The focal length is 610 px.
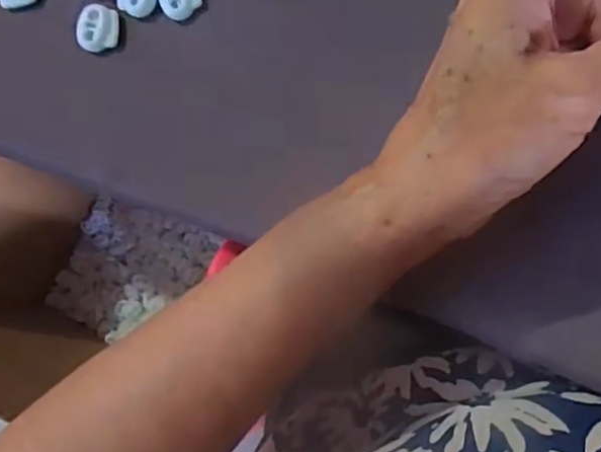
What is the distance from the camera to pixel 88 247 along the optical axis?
2.930 ft

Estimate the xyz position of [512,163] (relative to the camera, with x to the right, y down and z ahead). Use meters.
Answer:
(0.067, -0.019, 0.184)

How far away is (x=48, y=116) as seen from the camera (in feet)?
1.071

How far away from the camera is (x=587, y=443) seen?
239mm

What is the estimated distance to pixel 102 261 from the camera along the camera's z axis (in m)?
0.891

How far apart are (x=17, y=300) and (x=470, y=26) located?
0.787 meters

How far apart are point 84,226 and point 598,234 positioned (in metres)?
0.773

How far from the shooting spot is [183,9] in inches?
12.20

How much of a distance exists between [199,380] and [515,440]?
0.133 metres

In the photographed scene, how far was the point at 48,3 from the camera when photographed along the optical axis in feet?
1.097

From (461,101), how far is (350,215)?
5.1cm

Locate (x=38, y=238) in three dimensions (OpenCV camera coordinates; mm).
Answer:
(-325, 19, 866)

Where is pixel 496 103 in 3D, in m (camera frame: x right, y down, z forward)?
(0.062, -0.038, 0.184)

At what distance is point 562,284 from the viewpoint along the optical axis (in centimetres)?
25.3

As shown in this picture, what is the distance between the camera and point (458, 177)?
18.6 cm

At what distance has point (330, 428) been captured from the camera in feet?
1.048
